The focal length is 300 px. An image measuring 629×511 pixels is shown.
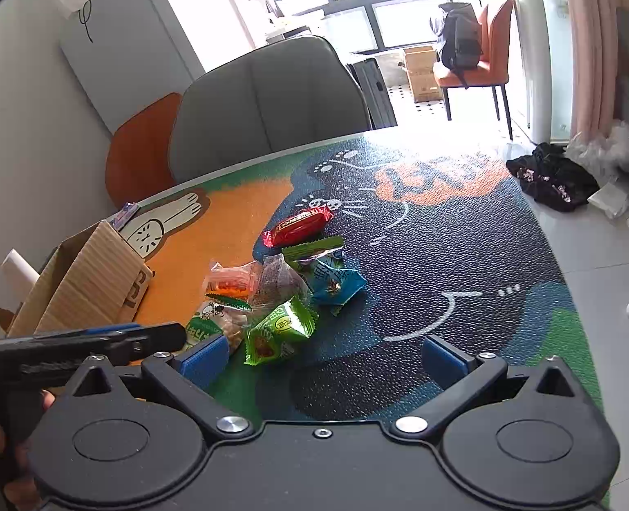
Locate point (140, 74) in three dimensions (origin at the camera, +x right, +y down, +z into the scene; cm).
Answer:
(-59.4, -61.7, 77.5)

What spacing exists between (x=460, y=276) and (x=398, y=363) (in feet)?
0.264

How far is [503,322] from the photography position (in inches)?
6.69

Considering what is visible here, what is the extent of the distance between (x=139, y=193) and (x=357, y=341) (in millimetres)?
1010

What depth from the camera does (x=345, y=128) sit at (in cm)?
53.1

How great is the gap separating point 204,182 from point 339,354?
1.369ft

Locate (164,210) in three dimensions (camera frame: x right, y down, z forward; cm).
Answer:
(-26.4, -8.0, 48.7)

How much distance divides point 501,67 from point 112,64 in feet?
5.835

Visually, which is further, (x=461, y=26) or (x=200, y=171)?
(x=461, y=26)

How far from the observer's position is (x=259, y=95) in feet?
1.977

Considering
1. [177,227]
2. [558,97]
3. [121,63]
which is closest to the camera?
[177,227]

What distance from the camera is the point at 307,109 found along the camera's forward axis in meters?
0.565

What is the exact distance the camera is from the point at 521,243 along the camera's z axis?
20.3 centimetres

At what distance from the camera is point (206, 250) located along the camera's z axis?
13.61 inches

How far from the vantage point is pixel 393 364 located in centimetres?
18.2

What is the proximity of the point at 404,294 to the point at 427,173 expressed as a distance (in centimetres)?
15.5

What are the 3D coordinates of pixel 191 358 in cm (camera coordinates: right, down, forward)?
(-4.3, 3.5, 9.6)

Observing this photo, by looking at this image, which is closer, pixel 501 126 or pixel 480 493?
pixel 480 493

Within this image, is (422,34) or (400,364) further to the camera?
(422,34)

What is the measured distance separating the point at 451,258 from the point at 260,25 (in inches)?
65.49

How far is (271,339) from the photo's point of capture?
198mm

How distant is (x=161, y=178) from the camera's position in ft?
2.997

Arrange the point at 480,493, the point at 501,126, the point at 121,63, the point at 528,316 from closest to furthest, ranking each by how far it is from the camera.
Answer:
the point at 480,493 < the point at 528,316 < the point at 121,63 < the point at 501,126
